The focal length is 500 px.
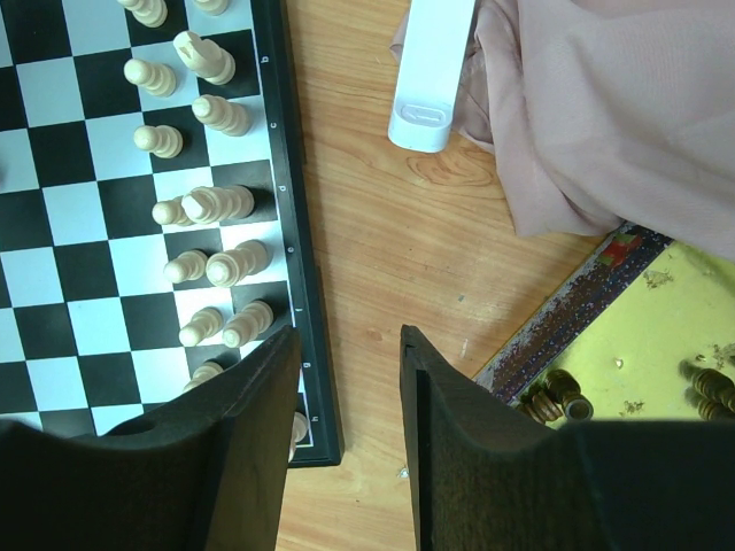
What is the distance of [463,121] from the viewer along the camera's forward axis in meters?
0.248

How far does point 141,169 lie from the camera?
0.842 feet

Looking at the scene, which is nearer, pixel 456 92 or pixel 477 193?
pixel 456 92

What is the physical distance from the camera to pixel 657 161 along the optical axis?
0.593 ft

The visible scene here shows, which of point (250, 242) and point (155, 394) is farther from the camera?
point (155, 394)

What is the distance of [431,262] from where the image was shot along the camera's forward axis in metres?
0.270

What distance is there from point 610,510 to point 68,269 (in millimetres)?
300

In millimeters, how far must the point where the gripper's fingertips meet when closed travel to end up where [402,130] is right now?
120

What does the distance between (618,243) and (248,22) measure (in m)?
0.211

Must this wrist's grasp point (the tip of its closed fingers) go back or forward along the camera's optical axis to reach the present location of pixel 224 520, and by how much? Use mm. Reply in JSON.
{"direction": "back", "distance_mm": 78}

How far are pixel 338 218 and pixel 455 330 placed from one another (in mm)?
90

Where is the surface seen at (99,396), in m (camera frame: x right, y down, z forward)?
(-0.154, 0.069, 0.283)

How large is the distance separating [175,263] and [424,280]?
12.9 cm

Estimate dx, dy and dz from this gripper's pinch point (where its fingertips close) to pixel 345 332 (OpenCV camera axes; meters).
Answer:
(-0.007, 0.014, 0.132)

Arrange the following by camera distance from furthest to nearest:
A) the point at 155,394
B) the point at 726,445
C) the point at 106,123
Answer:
the point at 155,394 → the point at 106,123 → the point at 726,445

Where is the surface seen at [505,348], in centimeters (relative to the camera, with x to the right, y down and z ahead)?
(7.6, 4.0, 27.0)

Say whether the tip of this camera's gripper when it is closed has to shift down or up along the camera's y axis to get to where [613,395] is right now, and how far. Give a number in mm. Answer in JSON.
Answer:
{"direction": "down", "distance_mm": 48}

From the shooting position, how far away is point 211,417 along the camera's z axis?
0.257 feet

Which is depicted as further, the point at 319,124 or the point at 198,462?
the point at 319,124

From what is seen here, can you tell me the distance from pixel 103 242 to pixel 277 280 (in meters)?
0.097

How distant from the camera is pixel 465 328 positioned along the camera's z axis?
0.903 ft

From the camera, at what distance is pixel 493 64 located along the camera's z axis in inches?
8.51

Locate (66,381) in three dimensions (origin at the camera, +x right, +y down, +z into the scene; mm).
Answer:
(-173, 61, 283)

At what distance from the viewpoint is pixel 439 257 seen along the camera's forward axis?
0.269 meters

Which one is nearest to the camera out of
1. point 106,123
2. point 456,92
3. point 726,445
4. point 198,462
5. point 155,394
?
point 726,445

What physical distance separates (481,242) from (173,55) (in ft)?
0.605

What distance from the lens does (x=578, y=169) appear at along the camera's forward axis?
20.2 cm
